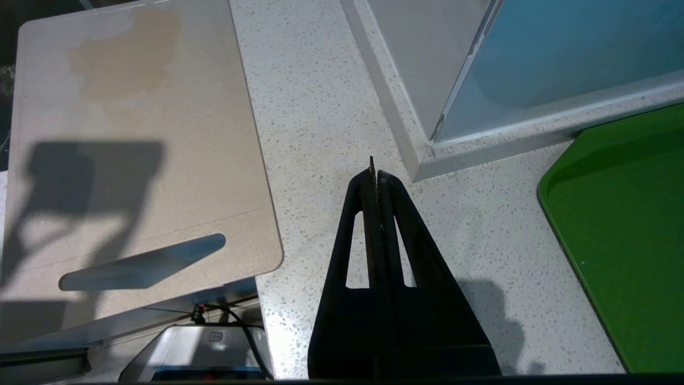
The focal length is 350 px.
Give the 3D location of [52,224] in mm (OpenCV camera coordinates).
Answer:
(-269, 29, 311)

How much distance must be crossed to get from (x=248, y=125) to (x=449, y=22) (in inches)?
8.11

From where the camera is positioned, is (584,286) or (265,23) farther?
(265,23)

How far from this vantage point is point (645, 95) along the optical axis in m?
0.329

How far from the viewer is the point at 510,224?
1.040ft

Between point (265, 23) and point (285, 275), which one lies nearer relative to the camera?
point (285, 275)

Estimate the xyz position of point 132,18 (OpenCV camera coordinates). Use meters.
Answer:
(-0.236, -0.194, 0.376)

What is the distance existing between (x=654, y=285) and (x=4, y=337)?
0.553m

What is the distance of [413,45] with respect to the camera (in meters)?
0.284

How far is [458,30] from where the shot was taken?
0.224 m

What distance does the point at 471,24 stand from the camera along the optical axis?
8.27 inches

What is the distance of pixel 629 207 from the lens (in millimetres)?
321

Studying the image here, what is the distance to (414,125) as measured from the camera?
1.035 feet

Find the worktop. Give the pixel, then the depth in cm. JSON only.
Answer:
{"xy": [320, 107], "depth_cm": 35.4}

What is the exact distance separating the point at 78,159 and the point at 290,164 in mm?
207

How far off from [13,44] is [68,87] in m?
0.107

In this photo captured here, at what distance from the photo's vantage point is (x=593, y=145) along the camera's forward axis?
0.340 m
